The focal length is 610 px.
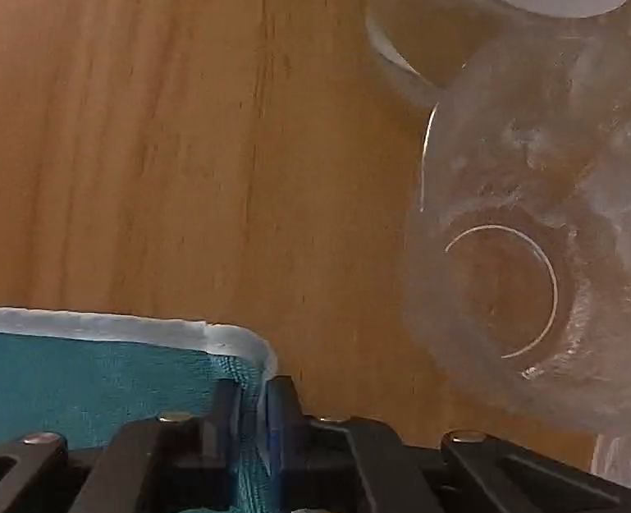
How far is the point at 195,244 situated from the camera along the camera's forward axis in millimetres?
183

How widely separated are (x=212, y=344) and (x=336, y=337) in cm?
4.1

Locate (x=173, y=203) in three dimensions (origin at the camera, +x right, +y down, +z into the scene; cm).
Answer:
(-4.4, -1.7, 18.6)

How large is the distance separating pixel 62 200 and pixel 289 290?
0.08 metres

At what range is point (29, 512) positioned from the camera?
0.222 ft

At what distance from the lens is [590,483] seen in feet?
0.25

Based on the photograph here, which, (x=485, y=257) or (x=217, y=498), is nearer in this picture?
(x=217, y=498)

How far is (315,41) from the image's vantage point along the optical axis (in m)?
0.20

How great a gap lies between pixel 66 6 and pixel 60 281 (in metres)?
0.11

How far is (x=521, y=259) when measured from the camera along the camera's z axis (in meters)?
0.16

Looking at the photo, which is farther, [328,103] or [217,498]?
[328,103]

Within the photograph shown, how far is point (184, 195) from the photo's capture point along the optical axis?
18.6cm

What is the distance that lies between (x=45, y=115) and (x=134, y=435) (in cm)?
14.5

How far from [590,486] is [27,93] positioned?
207mm

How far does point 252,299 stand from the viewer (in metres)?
0.18

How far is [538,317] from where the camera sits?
0.16 meters

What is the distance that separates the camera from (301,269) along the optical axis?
17.9 cm

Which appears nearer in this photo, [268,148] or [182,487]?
[182,487]

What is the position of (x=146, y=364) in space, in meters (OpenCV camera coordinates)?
(-0.043, 0.028, 0.149)

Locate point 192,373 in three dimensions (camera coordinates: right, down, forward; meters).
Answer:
(-0.030, 0.029, 0.148)

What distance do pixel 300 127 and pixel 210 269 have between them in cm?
5.2
